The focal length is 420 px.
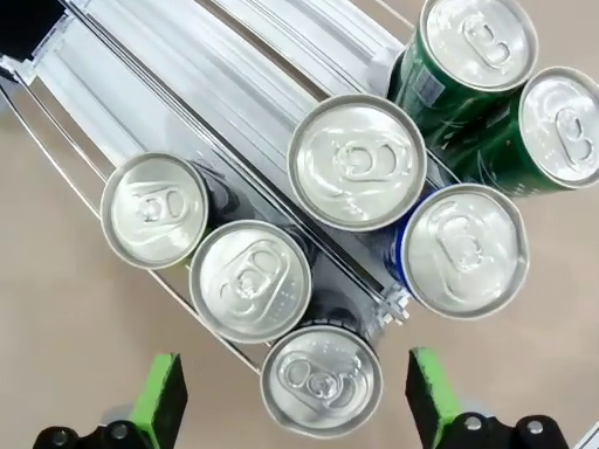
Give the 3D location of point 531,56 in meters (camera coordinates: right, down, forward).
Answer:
(0.096, -0.069, 0.146)

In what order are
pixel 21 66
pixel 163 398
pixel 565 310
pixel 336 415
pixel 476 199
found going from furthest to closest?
1. pixel 21 66
2. pixel 565 310
3. pixel 336 415
4. pixel 476 199
5. pixel 163 398

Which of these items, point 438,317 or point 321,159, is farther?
point 438,317

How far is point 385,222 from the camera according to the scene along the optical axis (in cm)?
14.9

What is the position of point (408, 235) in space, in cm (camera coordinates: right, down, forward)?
(4.0, 0.4, 14.9)

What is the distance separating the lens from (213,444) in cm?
30.3

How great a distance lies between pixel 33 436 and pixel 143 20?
400 mm

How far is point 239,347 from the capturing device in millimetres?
301

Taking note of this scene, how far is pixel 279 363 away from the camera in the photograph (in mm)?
172

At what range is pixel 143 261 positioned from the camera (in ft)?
0.585

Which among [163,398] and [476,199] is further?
[476,199]

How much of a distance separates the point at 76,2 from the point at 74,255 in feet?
0.737

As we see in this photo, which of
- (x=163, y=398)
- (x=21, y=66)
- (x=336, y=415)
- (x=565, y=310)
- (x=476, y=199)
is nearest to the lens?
(x=163, y=398)

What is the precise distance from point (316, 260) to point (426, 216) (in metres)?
0.149

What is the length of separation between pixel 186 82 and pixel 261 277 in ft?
0.631

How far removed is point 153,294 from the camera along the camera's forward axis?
305 mm

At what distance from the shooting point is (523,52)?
0.147 m

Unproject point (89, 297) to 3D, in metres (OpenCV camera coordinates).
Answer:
(-0.171, 0.059, 0.310)

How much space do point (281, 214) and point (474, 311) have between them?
0.553 feet

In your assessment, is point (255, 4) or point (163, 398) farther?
point (255, 4)

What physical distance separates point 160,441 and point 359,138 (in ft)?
0.401

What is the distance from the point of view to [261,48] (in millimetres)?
294

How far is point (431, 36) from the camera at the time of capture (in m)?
0.151
